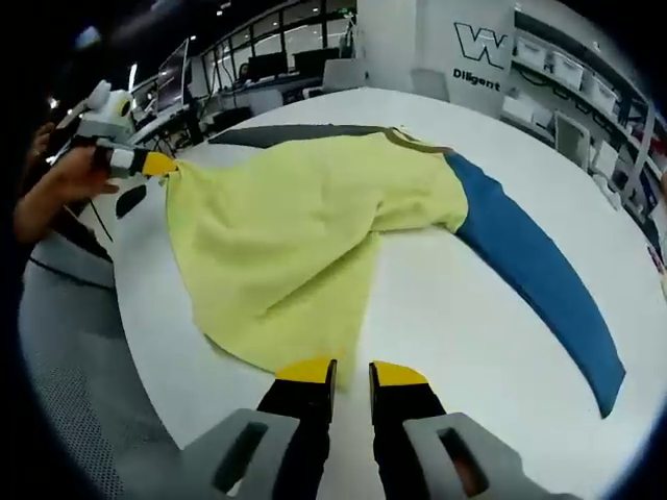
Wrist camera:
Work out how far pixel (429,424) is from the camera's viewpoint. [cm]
5.3 cm

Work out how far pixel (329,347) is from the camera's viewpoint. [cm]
13.7 cm

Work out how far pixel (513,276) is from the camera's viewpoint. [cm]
16.1 cm

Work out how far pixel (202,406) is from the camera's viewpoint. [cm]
10.6 cm

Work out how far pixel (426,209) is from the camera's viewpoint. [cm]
20.0 cm

